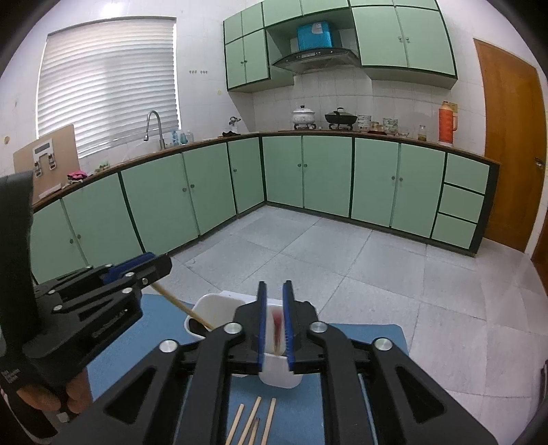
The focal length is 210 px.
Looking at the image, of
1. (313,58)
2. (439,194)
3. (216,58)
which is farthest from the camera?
(216,58)

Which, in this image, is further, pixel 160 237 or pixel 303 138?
pixel 303 138

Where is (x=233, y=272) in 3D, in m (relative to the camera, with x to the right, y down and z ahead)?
(-0.257, 0.249, 1.294)

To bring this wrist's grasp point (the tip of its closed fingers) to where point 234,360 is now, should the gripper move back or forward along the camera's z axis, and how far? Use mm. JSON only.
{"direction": "back", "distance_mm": 70}

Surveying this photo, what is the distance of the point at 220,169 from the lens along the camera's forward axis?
1654 millimetres

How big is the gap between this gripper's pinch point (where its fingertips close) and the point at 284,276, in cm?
113.3

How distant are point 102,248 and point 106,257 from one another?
73 millimetres

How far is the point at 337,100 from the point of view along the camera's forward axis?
178.2 cm

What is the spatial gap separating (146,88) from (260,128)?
1.547 metres

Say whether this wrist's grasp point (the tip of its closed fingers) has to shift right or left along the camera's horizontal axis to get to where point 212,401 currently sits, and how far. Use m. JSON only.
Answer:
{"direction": "left", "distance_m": 0.017}

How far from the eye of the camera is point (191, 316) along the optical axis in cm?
22.5

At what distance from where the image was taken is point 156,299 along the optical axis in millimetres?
417

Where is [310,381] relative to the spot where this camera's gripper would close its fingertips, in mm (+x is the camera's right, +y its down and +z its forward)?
(54, 184, 123)

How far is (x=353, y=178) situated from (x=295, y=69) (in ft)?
4.436

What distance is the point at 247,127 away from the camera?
242.7 cm

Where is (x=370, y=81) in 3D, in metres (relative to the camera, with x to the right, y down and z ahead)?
(0.929, -1.462, 1.484)

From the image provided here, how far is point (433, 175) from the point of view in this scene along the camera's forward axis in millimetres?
1127

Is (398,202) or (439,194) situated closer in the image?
(439,194)

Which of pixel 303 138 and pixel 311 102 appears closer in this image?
pixel 303 138

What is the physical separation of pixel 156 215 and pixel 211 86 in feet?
5.243

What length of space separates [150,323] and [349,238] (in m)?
1.468

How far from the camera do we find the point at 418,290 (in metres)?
0.984

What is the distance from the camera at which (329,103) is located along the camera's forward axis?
184.9 cm

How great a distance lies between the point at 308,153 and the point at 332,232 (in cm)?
70.8

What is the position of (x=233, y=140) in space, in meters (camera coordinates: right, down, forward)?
(-0.353, -0.811, 1.688)

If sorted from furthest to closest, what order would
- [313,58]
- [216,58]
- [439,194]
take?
[216,58] → [313,58] → [439,194]

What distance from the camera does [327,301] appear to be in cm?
103.0
